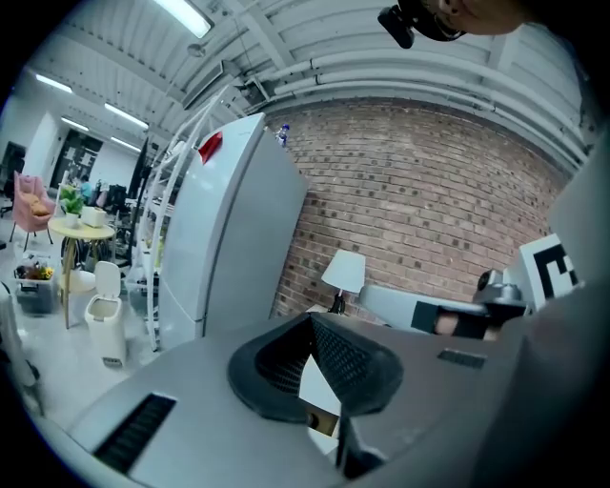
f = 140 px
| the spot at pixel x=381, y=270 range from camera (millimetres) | 735 |
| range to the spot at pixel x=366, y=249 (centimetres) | 79 |
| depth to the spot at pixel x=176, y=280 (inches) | 20 |
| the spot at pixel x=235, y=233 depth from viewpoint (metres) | 0.53 |
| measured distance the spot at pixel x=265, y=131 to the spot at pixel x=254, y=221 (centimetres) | 39 |
